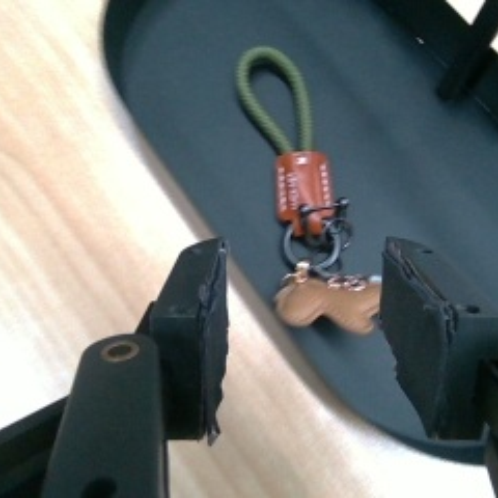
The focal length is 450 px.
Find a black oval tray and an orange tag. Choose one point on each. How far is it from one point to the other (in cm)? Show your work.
Black oval tray: pixel (474, 177), depth ≈ 22.1 cm
Orange tag: pixel (301, 167), depth ≈ 21.8 cm
Offset in the image plane ≈ 8.5 cm
Depth offset = 22.1 - 21.8 = 0.3 cm
Distance = √(offset in the image plane² + depth offset²) = √(8.5² + 0.3²) = 8.5 cm
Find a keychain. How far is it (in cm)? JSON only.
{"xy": [320, 293], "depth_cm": 19.1}
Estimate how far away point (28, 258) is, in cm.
21.5
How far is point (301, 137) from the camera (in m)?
0.23
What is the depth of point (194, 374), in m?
0.07
